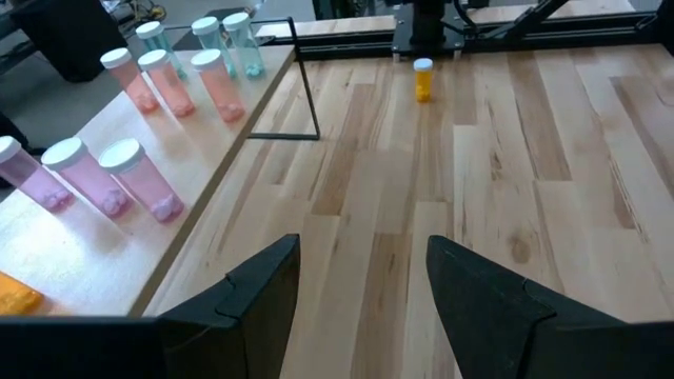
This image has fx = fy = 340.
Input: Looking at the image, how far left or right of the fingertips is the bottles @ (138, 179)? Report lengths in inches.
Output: 5.5 in to the left
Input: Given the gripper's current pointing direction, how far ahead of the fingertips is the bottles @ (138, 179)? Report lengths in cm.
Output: 11.1 cm
